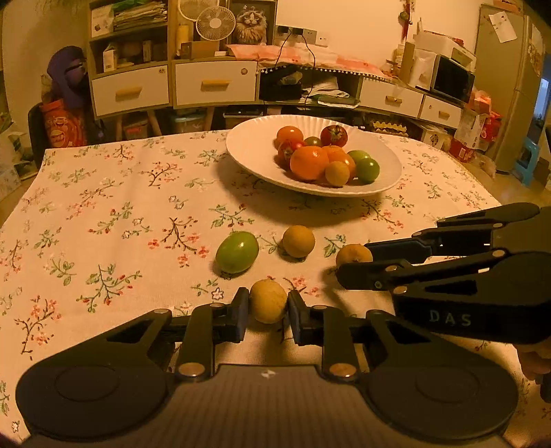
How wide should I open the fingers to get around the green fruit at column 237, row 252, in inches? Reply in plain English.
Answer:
The green fruit at column 237, row 252 has a width of 1.1 in.
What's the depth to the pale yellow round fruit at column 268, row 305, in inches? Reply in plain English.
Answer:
The z-distance from the camera to the pale yellow round fruit at column 268, row 305 is 5.6 in.
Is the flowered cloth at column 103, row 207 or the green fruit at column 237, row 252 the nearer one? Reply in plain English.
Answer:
In the depth comparison of the flowered cloth at column 103, row 207 and the green fruit at column 237, row 252, the closer one is the green fruit.
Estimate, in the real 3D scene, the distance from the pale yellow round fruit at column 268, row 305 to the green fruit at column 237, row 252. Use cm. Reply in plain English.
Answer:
In the real scene, the pale yellow round fruit at column 268, row 305 and the green fruit at column 237, row 252 are separated by 5.6 cm, point to point.
